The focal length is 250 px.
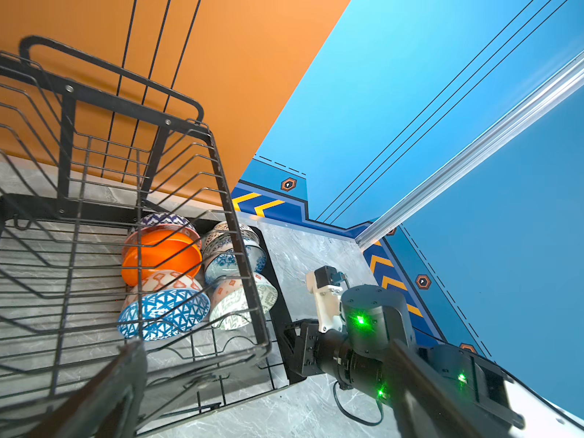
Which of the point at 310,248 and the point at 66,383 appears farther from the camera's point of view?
the point at 310,248

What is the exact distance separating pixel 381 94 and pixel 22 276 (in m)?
0.687

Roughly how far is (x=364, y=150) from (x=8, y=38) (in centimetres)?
67.9

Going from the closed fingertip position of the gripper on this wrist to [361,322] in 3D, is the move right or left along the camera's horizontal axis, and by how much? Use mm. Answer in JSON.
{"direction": "right", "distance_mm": 88}

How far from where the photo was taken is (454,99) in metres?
0.626

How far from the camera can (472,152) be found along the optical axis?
30.41 inches

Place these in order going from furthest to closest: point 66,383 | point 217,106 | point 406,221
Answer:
point 406,221 > point 217,106 > point 66,383

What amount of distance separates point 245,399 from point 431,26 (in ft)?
2.241

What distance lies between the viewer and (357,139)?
0.623 m

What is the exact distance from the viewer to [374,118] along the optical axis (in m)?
0.591

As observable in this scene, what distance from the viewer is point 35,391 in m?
0.249

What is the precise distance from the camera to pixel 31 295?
288 millimetres

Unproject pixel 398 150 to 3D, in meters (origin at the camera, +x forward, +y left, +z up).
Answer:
(0.700, -0.284, 0.175)

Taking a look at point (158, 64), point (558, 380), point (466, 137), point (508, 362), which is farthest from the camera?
point (466, 137)

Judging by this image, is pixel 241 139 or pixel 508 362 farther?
pixel 508 362

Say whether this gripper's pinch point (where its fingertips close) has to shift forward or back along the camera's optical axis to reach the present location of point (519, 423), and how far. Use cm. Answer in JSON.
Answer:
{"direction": "forward", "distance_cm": 14.8}

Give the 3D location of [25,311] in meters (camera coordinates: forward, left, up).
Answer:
(0.276, 0.335, -0.110)

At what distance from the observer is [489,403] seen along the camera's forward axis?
25.2 cm

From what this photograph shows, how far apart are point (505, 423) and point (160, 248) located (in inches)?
15.53

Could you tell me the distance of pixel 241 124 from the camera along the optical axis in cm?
48.7

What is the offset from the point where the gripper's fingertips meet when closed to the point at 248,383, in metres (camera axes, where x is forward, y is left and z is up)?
(0.308, 0.063, -0.203)

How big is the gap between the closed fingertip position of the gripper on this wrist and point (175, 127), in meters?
0.275

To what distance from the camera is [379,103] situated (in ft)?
1.842

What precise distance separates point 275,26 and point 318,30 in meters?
0.075

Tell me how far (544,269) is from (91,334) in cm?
93.1

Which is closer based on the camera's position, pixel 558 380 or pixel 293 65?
pixel 293 65

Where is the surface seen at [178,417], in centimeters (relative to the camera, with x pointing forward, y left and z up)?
(31.8, 15.3, -24.9)
